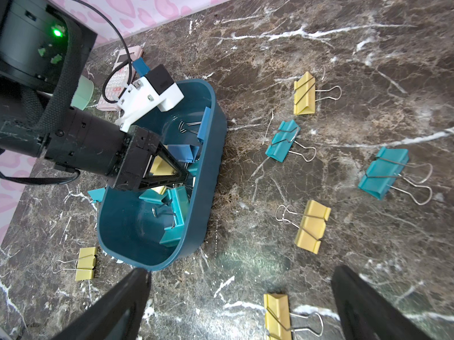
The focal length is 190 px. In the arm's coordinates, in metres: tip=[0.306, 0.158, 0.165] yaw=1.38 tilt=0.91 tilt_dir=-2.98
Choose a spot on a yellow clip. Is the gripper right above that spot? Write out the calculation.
Yellow clip: pixel (275, 315)
Where the gripper would land: (290, 262)
Error right in the picture ≈ -0.017 m
Error up in the picture ≈ -0.047 m
Picture right, in the arm's axes = (cos(yaw), sin(yaw)) = (cos(1.38), sin(1.38)) = (0.190, 0.982)
Picture up, in the arm's axes = (-sin(yaw), cos(yaw)) = (-0.982, 0.190)
Move = error right × picture right + error up × picture up = -0.017 × (0.190, 0.982) + (-0.047) × (-0.982, 0.190) = (0.043, -0.026) m
New position = tip + move = (0.306, 0.158) + (0.043, -0.026) = (0.349, 0.132) m
Distance to move = √(0.043² + (-0.026)²) = 0.050 m
Lined up (within 0.02 m)? 0.050 ≥ 0.02, so no
